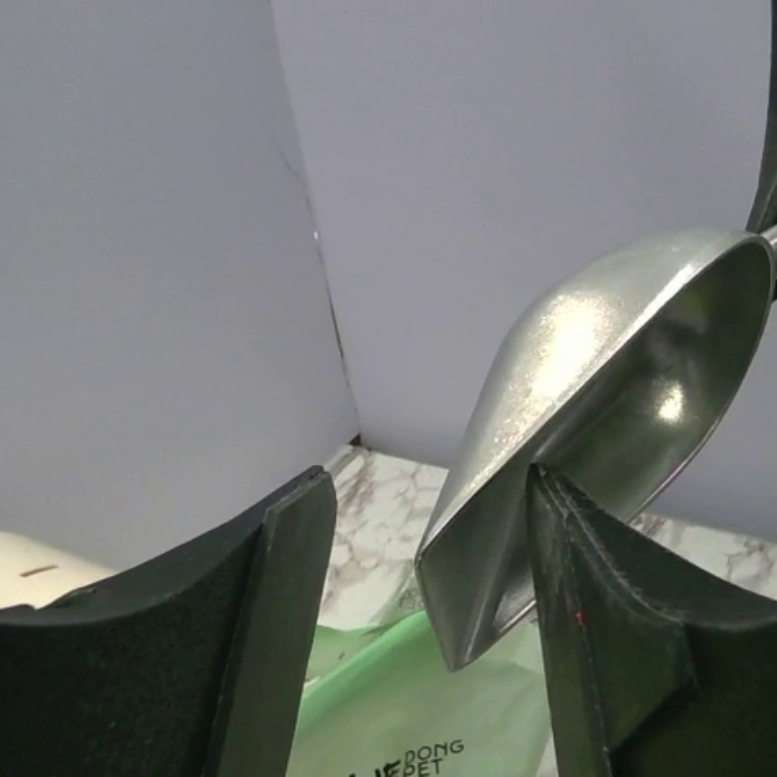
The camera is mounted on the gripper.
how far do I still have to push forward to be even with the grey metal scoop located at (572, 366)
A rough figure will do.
1 cm.
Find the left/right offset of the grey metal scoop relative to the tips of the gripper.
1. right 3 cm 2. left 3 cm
1
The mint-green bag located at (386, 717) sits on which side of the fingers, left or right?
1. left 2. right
1
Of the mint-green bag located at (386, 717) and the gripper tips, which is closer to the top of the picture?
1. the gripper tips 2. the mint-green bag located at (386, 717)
1
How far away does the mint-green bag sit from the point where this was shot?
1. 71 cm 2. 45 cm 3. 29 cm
3
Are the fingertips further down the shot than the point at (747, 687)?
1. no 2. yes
1
